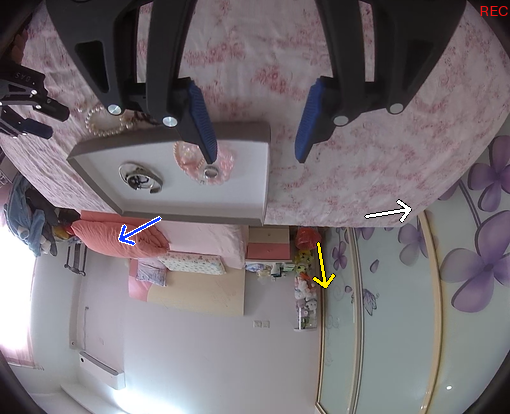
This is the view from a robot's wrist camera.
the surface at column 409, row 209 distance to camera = 0.360 meters
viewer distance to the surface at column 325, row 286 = 1.967 meters
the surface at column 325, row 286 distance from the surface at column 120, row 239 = 2.011 meters
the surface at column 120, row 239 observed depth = 1.040 meters
